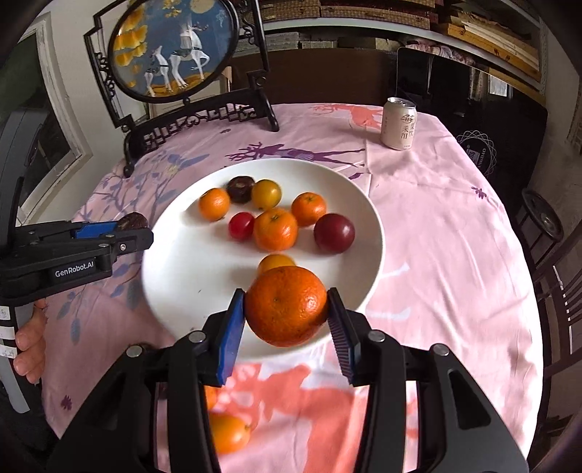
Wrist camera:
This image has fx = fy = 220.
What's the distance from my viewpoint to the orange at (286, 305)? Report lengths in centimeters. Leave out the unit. 10.4
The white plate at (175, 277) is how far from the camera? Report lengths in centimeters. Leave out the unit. 22.1
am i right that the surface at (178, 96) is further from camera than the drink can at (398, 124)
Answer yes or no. yes
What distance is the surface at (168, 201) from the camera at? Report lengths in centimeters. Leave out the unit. 32.5
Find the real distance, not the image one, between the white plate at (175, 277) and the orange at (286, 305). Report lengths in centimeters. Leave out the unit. 17.0
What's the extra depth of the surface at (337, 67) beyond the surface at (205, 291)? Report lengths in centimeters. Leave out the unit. 60.5
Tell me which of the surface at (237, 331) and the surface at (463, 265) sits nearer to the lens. surface at (237, 331)
